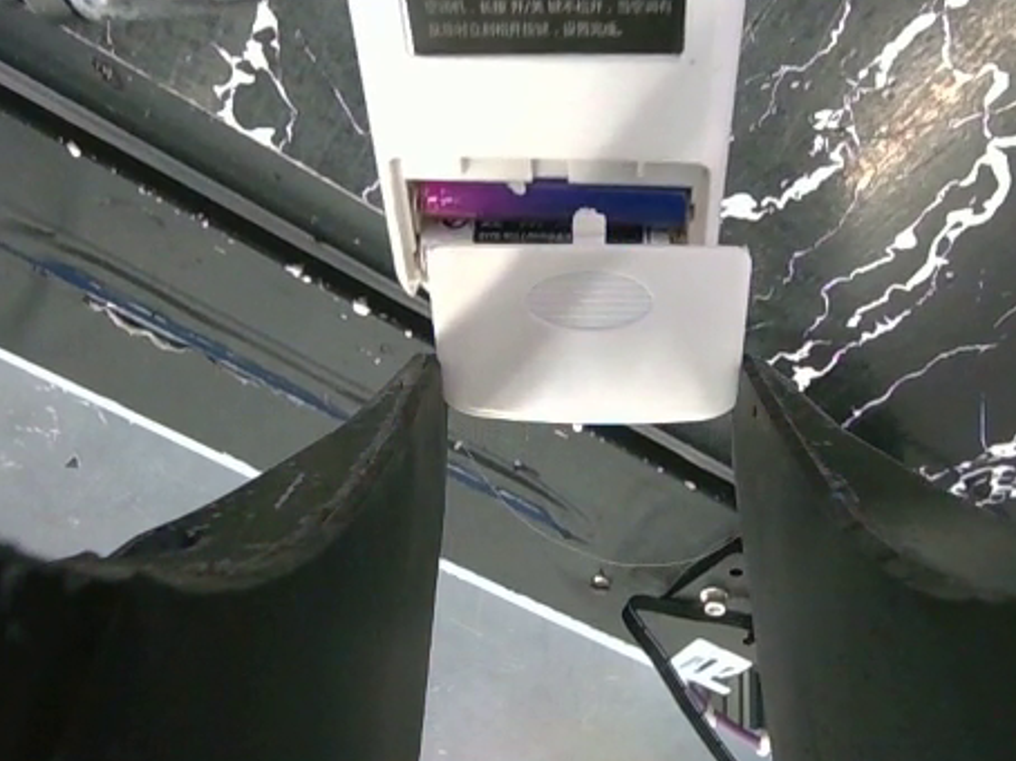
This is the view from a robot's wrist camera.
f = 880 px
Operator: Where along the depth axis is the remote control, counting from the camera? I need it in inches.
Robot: 4.8 inches
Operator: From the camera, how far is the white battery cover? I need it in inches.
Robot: 5.4 inches
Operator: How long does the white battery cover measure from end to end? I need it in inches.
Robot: 1.9 inches
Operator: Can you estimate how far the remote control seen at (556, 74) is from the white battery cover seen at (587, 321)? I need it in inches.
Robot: 1.5 inches
